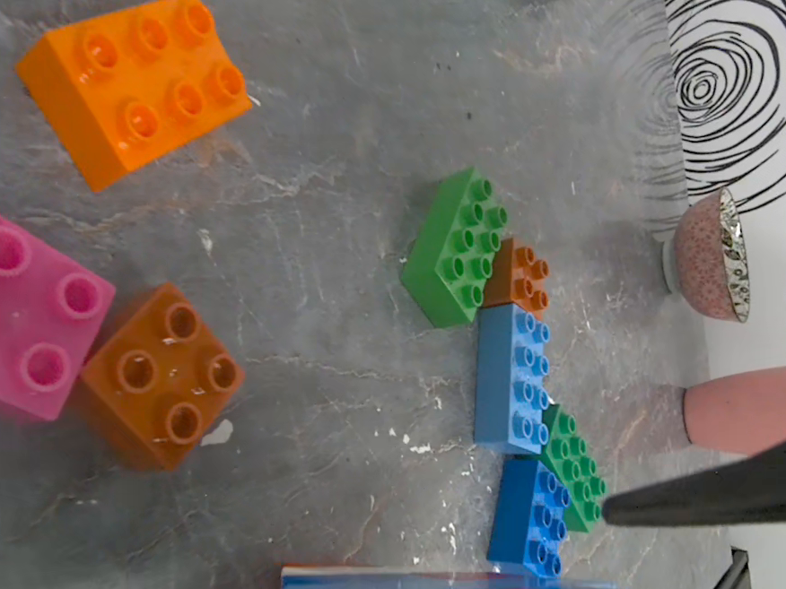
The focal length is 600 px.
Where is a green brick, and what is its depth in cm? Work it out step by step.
Pixel: (447, 270)
Endpoints: (428, 318), (488, 180)
Apparent span = sqrt((488 - 428)**2 + (318 - 180)**2) = 150 px
True span ~ 6.6 cm
Distance from the camera = focal length * true span / apparent span = 600 * 6.6 / 150 = 26.4 cm
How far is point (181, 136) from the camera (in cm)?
15.8
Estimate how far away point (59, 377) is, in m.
0.124
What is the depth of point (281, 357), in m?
0.199
